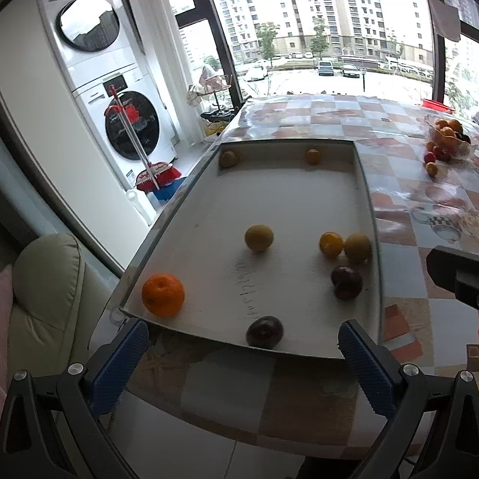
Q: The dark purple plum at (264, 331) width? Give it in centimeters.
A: 2.6cm
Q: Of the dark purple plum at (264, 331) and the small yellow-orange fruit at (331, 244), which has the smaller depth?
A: the dark purple plum
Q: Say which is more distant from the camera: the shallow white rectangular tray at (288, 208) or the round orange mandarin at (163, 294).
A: the shallow white rectangular tray
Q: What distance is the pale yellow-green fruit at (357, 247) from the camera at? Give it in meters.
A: 0.180m
